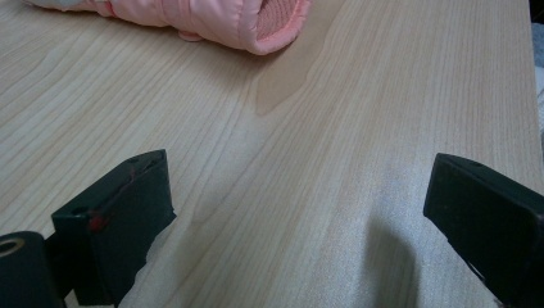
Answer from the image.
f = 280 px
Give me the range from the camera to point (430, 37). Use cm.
approx. 17.1 cm

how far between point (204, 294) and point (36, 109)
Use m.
approx. 0.125 m

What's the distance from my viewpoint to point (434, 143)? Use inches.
approx. 5.1 in

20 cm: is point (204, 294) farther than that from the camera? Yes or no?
no

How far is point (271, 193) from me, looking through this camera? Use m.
approx. 0.115 m

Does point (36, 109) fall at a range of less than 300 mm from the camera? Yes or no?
yes

